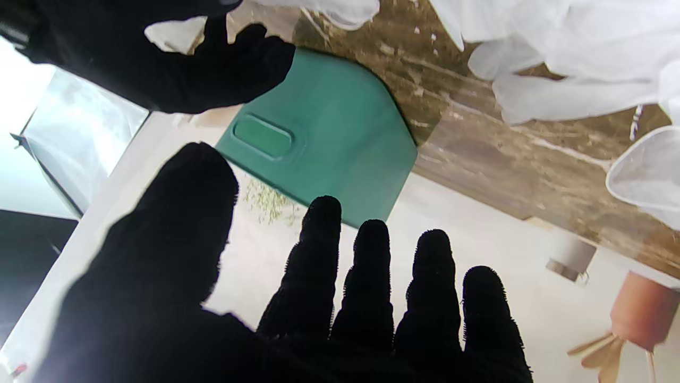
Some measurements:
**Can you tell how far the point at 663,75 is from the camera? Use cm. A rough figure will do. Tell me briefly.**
The depth is 12cm.

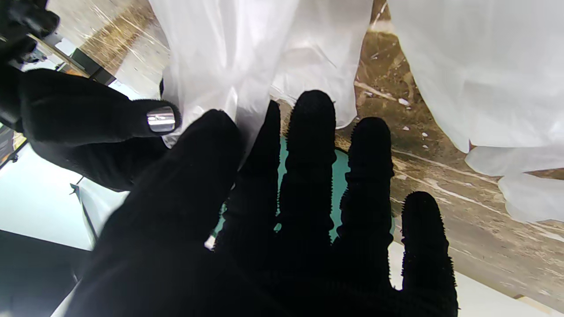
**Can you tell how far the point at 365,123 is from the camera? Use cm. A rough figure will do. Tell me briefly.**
The depth is 12cm.

